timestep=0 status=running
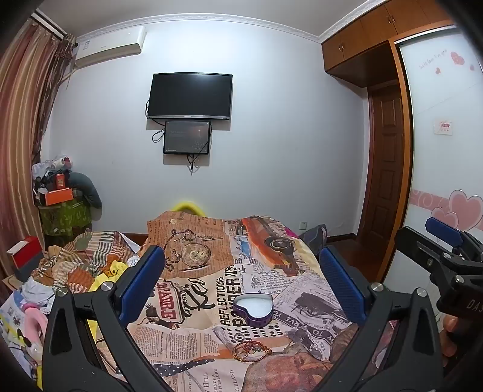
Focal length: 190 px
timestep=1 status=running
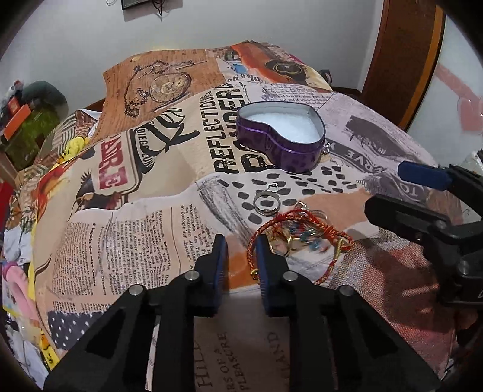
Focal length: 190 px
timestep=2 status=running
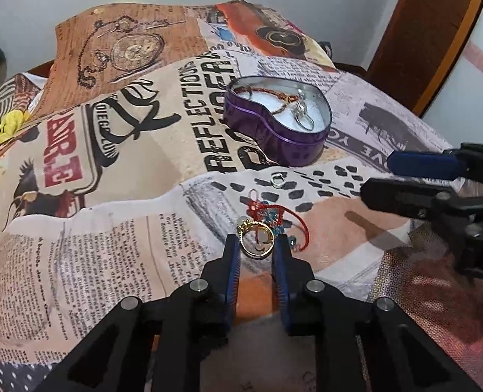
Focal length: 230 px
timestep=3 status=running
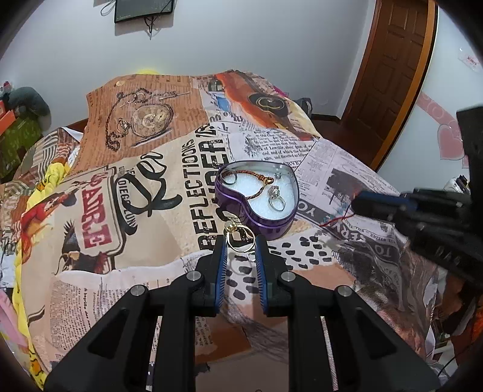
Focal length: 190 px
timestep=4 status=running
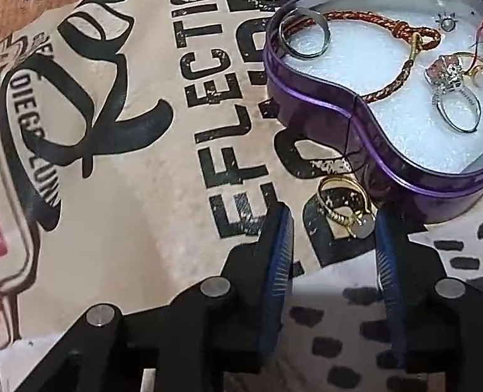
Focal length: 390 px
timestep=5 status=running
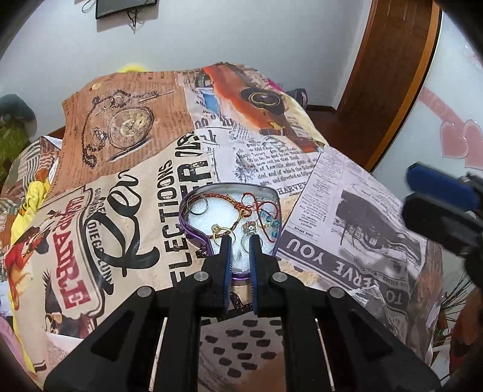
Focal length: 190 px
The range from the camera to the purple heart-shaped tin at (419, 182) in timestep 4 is 0.4 feet.
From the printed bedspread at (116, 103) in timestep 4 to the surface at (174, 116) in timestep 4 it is 0.1 feet.
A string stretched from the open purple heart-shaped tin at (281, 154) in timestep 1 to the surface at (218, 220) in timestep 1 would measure 0.3 feet.
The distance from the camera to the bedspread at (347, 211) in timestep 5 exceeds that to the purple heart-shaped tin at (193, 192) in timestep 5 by 0.1 feet.
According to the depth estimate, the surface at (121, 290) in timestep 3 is 0.4 feet from the camera.
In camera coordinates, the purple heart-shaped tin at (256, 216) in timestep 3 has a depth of 0.6 feet.
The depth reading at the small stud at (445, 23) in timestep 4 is 0.4 feet.
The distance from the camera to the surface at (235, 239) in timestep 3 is 0.6 feet.
